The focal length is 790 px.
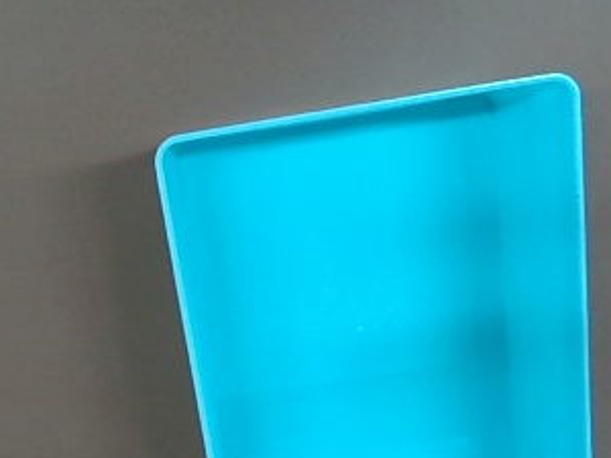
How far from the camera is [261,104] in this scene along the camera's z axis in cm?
54.3

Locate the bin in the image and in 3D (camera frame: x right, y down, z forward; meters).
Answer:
(557,312), at (0.155, 0.053, 0.514)

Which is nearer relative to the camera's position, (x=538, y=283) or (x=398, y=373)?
(x=538, y=283)

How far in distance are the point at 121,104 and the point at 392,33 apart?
0.613 ft

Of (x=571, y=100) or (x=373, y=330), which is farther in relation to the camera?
(x=373, y=330)

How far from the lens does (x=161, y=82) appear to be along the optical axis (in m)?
0.530

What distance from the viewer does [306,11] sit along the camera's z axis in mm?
538

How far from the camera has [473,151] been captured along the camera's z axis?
572 millimetres

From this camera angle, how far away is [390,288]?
1.900ft

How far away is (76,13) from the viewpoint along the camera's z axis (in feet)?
1.684

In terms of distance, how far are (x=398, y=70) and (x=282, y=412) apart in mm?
257

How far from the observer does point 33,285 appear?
0.538 meters

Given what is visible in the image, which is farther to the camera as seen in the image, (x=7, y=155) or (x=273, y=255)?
(x=273, y=255)

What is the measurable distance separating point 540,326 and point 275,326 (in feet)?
0.583

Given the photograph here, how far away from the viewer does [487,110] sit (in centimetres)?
56.7

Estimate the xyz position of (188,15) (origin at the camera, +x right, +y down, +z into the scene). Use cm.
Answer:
(-7.8, -14.0, 52.5)

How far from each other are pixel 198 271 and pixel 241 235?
0.131 ft

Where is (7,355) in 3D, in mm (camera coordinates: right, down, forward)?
(-216, 91, 543)
